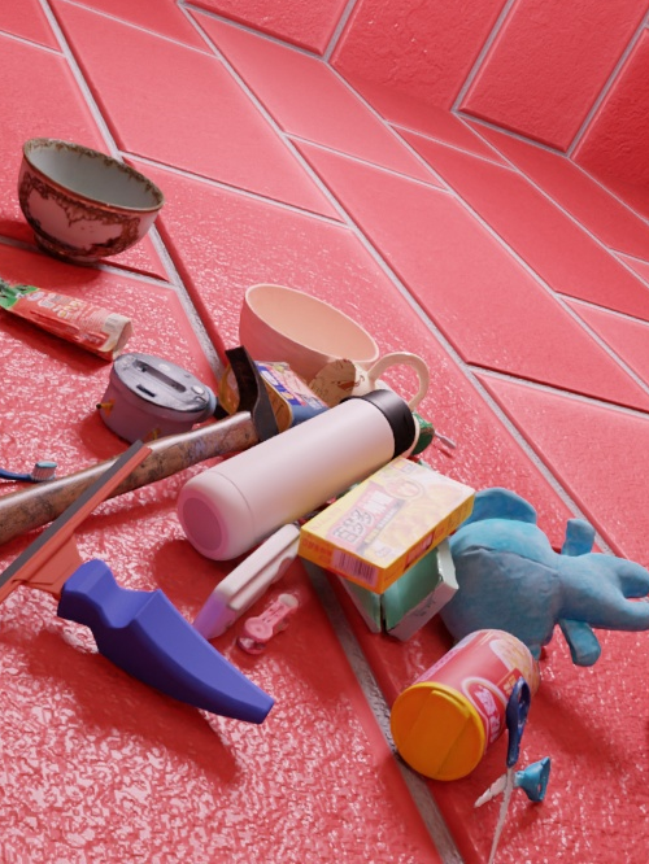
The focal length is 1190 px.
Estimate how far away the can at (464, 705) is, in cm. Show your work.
Edges: (514, 635), (409, 765)
True size across the view ~ 11.7 cm
Size in pixels = sqrt((514 - 409)**2 + (765 - 635)**2) = 167 px
Distance from the camera = focal length * true size / size in pixels = 1190 * 11.7 / 167 = 83.4 cm
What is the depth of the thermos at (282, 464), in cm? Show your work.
Edges: (183, 531), (413, 414)
True size across the view ~ 21.1 cm
Size in pixels = sqrt((413 - 183)**2 + (531 - 414)**2) = 258 px
Distance from the camera = focal length * true size / size in pixels = 1190 * 21.1 / 258 = 97.3 cm
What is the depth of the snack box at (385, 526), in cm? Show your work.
Edges: (298, 555), (474, 491)
True size across the view ~ 14.6 cm
Size in pixels = sqrt((474 - 298)**2 + (555 - 491)**2) = 187 px
Distance from the camera = focal length * true size / size in pixels = 1190 * 14.6 / 187 = 92.9 cm
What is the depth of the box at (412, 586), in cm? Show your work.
Edges: (341, 585), (449, 545)
True size across the view ~ 9.5 cm
Size in pixels = sqrt((449 - 341)**2 + (585 - 545)**2) = 115 px
Distance from the camera = focal length * true size / size in pixels = 1190 * 9.5 / 115 = 98.3 cm
